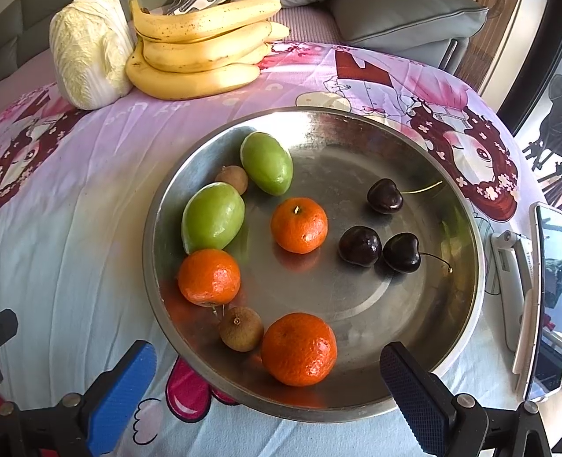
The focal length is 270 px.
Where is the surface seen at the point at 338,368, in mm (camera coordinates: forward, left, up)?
(146, -36, -84)

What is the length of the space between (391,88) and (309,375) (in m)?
0.36

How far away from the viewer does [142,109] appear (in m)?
0.28

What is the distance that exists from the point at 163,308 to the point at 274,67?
0.33 meters

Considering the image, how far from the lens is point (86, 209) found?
7.94 inches

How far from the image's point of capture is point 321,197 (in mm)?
213

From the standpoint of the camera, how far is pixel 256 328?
142 millimetres

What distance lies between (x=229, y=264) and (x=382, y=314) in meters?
0.10

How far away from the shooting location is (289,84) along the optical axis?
0.30 m

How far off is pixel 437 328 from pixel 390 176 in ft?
0.43

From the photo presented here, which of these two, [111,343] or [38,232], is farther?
[38,232]

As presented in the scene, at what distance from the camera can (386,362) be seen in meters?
0.09

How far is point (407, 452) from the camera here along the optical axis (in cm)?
11.1

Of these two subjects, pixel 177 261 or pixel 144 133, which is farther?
pixel 144 133

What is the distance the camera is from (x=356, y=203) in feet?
0.69

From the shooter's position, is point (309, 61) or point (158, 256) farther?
point (309, 61)

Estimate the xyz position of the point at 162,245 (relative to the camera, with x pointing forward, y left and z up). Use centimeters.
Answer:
(16.3, 7.6, -0.9)

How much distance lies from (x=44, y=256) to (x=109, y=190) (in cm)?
8.9

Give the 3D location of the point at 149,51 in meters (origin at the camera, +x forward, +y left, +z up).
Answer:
(0.246, 0.150, 0.218)

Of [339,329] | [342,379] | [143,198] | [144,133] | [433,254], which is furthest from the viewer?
[144,133]

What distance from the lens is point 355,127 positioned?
0.22 m

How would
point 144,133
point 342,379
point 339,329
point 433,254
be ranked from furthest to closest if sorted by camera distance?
1. point 144,133
2. point 433,254
3. point 339,329
4. point 342,379

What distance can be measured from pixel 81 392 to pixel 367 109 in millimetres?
369
